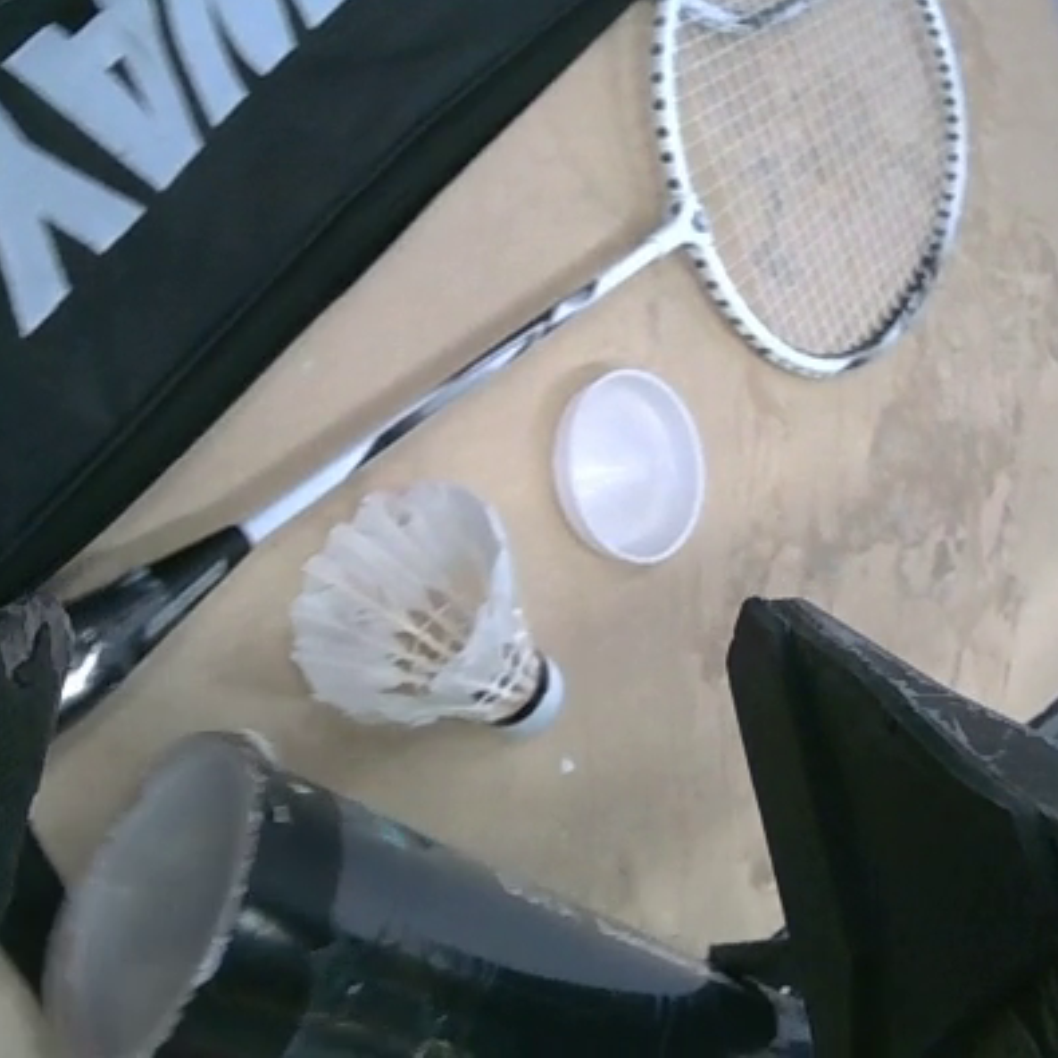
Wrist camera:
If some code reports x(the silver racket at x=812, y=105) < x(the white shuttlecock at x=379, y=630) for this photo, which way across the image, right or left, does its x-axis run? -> left
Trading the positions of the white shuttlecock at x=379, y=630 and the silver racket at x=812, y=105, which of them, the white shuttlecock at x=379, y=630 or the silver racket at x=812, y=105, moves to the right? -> the white shuttlecock
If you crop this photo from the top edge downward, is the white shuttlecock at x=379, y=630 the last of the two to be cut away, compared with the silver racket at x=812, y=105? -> yes
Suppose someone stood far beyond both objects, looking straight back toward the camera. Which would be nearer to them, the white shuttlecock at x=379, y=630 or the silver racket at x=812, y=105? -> the silver racket
